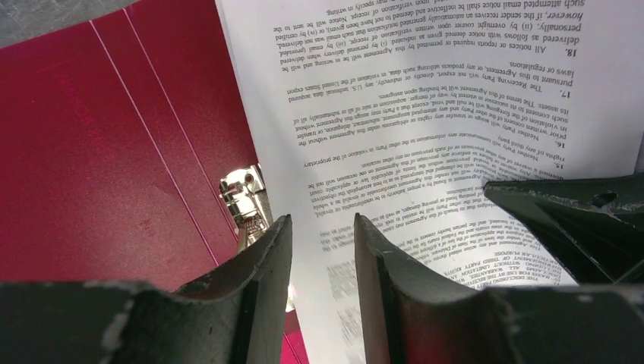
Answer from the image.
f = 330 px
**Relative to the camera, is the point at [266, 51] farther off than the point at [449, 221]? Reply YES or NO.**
NO

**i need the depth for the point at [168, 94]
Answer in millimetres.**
About 186 millimetres

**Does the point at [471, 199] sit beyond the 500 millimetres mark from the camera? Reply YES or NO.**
NO

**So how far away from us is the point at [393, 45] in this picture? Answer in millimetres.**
About 192 millimetres

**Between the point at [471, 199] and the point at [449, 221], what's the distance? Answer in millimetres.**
About 20 millimetres

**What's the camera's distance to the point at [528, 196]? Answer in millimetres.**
About 173 millimetres

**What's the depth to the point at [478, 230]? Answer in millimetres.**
About 218 millimetres

